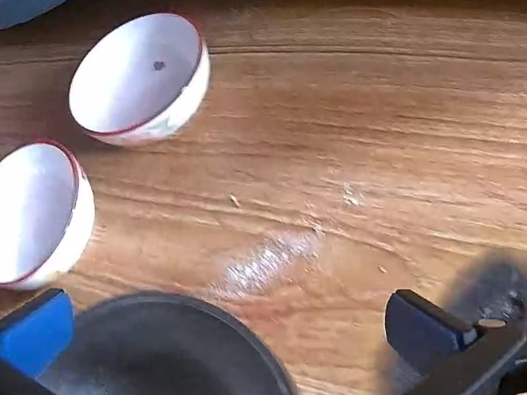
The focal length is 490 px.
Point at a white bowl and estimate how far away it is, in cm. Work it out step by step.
Position in the image: (140, 85)
Edges: (90, 134), (196, 28)
Size in pixels = sqrt((196 - 90)^2 + (134 - 28)^2) = 150 px
Physical size ≈ 8.6 cm
Distance from the camera = focal length * physical size / size in pixels = 490 * 8.6 / 150 = 28.1 cm
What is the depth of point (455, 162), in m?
0.214
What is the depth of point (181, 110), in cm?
25.6
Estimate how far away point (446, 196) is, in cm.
20.8
